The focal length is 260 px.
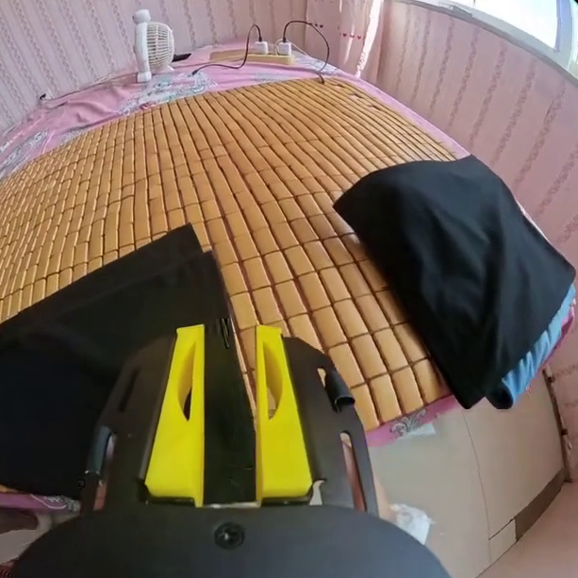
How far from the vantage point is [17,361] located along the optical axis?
20.4 centimetres

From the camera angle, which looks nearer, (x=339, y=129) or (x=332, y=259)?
(x=332, y=259)

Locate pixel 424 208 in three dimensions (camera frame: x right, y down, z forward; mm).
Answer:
(150, -89, 272)

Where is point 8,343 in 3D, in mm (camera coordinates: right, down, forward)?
(-365, 59, 214)

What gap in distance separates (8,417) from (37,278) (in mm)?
209

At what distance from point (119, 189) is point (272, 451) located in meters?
0.477

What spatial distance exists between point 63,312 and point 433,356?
0.425m

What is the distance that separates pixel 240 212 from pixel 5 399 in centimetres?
39.5

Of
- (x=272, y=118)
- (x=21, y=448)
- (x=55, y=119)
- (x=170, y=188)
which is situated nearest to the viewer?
(x=21, y=448)

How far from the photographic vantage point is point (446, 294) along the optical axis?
0.254m

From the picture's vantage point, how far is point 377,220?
28.6 centimetres

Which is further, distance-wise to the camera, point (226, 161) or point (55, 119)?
point (55, 119)

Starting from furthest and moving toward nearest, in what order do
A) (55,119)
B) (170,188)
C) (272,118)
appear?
(55,119) → (272,118) → (170,188)

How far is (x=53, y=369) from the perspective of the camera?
20.7cm

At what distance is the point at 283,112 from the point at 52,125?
913 millimetres

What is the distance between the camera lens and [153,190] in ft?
1.220

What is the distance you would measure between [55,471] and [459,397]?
1.371ft

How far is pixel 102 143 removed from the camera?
49.0 cm

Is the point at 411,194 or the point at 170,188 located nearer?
the point at 411,194

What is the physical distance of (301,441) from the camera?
0.214 feet

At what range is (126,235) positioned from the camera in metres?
0.319

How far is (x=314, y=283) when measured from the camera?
28.7 centimetres

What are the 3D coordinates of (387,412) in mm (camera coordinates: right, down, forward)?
(95, 109, 224)
